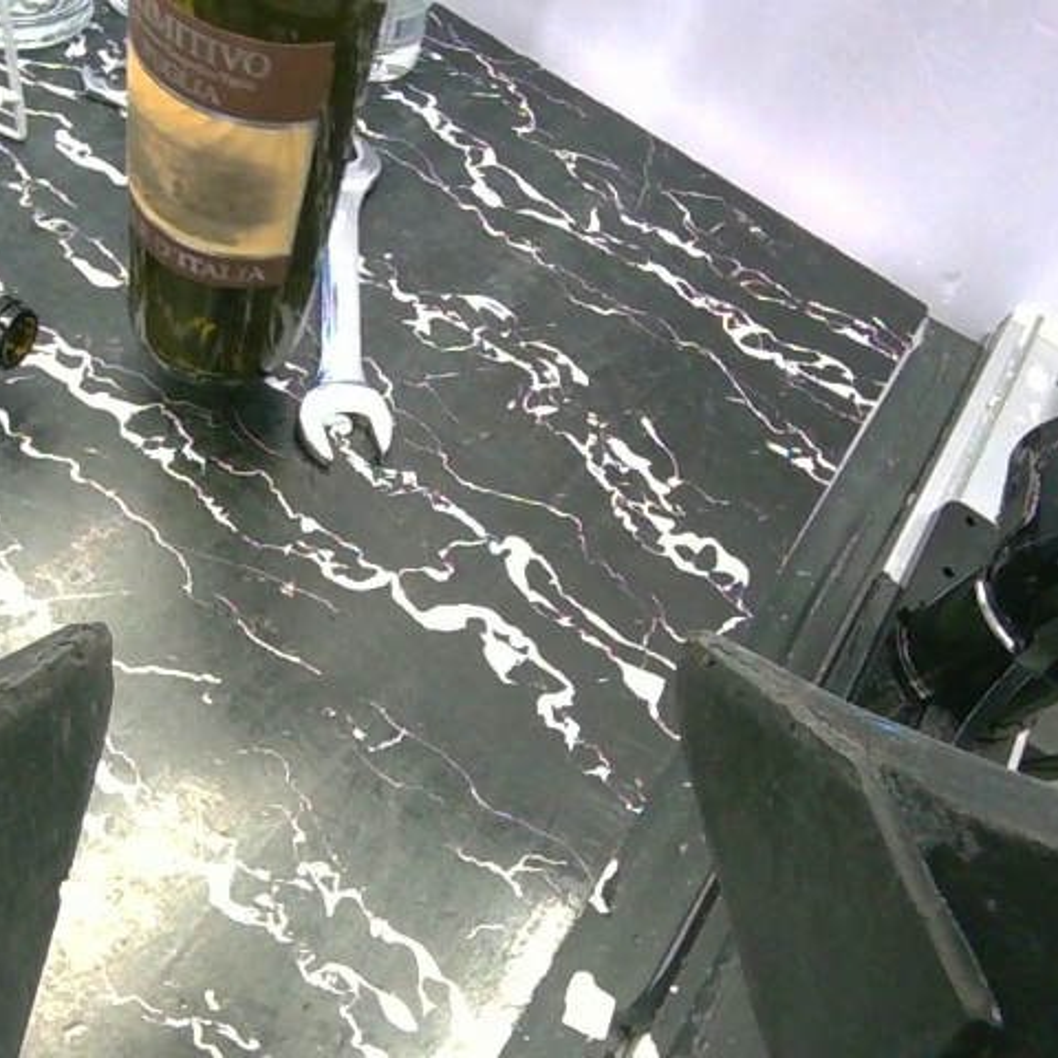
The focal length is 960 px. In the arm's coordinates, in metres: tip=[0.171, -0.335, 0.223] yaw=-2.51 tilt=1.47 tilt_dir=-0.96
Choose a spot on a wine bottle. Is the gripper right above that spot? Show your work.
Wine bottle: pixel (250, 67)
Where the gripper would land: (264, 929)
Offset right in the picture ≈ -0.038 m
Offset up in the picture ≈ 0.196 m
Picture right, in the arm's axes = (cos(yaw), sin(yaw)) = (cos(-2.51), sin(-2.51)) = (-0.807, -0.590)
Picture up, in the arm's axes = (-sin(yaw), cos(yaw)) = (0.590, -0.807)
Move = offset right · picture right + offset up · picture up = -0.038 · (-0.807, -0.590) + 0.196 · (0.590, -0.807) = (0.146, -0.136) m
Target = tip + move = (0.171, -0.335) + (0.146, -0.136) = (0.317, -0.471) m
Distance to move = √(0.146² + (-0.136)²) = 0.200 m
Lined up (within 0.02 m)? 0.200 ≥ 0.02, so no
